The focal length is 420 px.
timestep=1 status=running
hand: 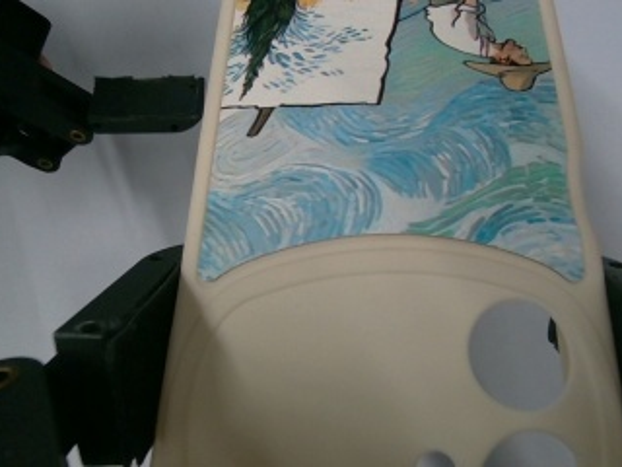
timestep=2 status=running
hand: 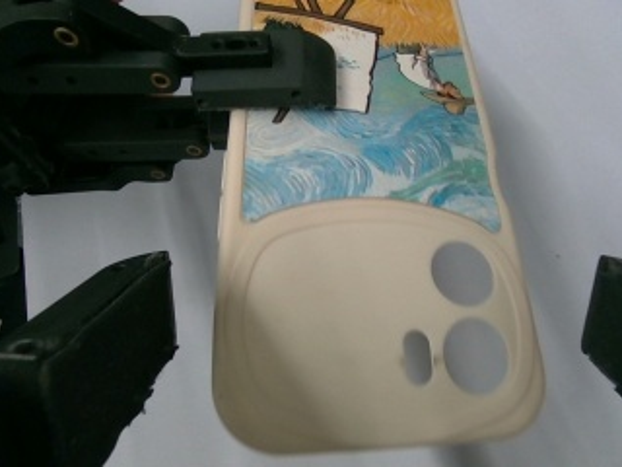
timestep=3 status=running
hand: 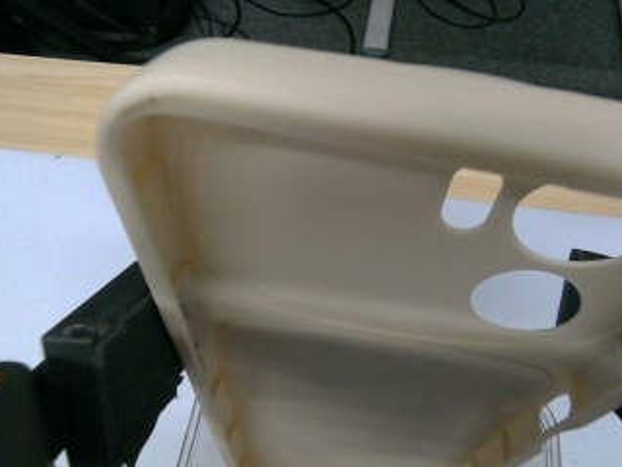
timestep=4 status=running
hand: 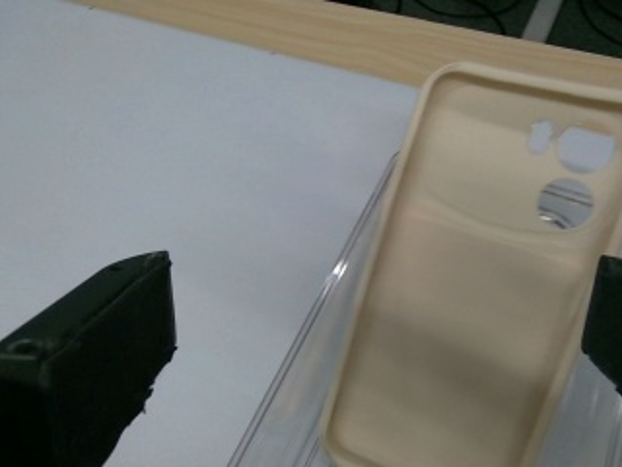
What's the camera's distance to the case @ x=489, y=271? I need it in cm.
16.0 cm
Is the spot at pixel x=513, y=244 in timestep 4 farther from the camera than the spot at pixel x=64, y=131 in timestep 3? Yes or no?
no
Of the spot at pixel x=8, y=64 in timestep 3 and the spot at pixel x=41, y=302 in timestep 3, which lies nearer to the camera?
the spot at pixel x=41, y=302 in timestep 3
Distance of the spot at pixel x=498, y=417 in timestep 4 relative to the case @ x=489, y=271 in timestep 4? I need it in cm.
5.9 cm
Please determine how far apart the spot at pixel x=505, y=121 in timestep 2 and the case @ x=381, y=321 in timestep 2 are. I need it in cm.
15.4 cm
